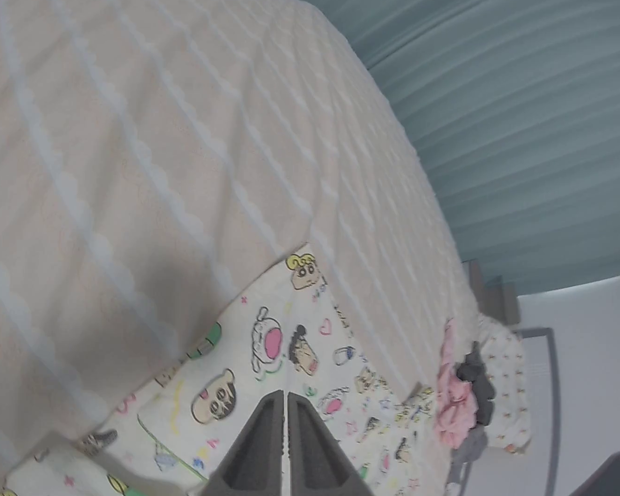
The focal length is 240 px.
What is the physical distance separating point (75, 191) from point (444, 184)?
143.5 centimetres

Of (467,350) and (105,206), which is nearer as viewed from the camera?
(105,206)

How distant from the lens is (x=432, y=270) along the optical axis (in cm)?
69.7

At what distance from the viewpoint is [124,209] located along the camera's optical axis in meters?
0.161

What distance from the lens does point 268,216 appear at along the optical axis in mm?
273

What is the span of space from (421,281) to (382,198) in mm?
243

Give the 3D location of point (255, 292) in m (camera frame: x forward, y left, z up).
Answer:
(0.231, 0.054, -0.043)

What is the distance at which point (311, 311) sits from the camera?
28.2 centimetres

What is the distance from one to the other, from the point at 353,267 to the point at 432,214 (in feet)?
2.114

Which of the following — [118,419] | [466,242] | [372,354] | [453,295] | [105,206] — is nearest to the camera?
[118,419]

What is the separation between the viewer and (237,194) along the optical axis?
0.818 feet

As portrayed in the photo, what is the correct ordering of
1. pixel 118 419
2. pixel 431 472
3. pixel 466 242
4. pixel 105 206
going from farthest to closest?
pixel 466 242
pixel 431 472
pixel 105 206
pixel 118 419

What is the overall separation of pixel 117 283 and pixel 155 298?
0.032 metres

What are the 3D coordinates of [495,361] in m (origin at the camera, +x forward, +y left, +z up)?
(0.951, -0.922, -0.527)

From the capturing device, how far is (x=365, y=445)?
0.970 feet

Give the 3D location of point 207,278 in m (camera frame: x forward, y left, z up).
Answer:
(0.200, 0.090, -0.026)

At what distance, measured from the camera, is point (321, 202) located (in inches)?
13.86

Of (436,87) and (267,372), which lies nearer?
(267,372)

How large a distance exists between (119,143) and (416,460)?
75.7 cm

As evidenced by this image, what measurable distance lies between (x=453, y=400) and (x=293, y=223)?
0.687 metres

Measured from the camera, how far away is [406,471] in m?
0.372

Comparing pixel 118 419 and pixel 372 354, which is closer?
pixel 118 419

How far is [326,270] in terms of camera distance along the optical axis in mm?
321
